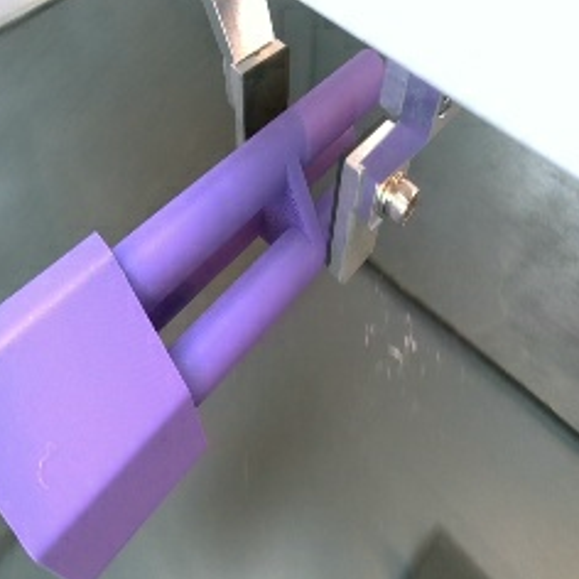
> For this image, determine the depth of pixel (47, 354).
Pixel (47, 354) sits about 8.6 cm away.
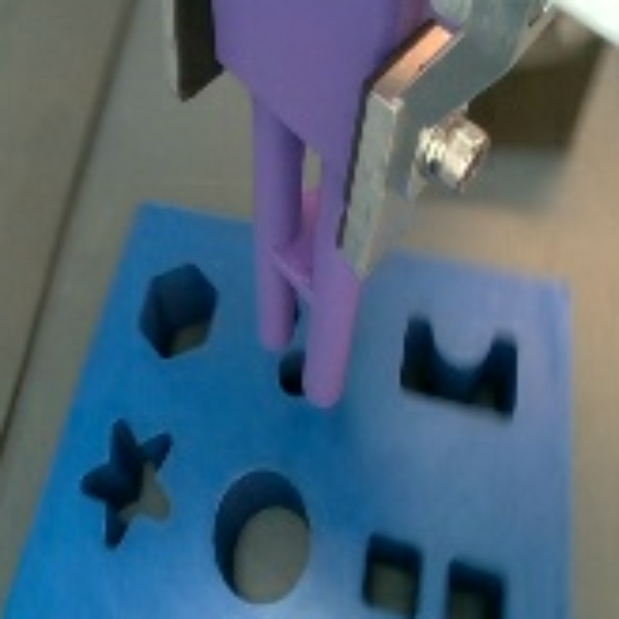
> For this image, determine the depth of pixel (201, 9).
Pixel (201, 9) sits about 14.5 cm away.
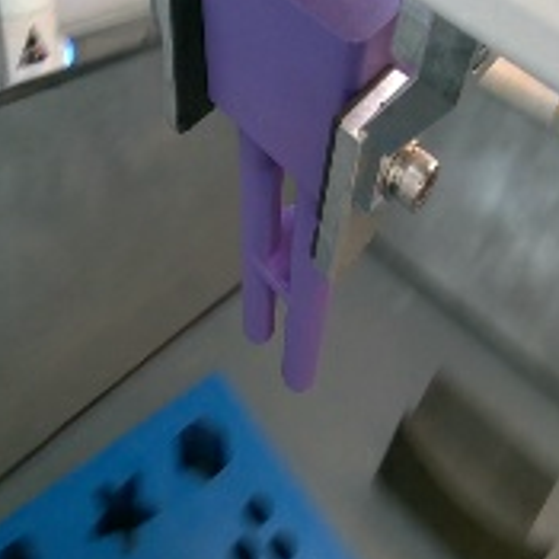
> For this image, determine the depth of pixel (135, 260).
Pixel (135, 260) sits about 47.1 cm away.
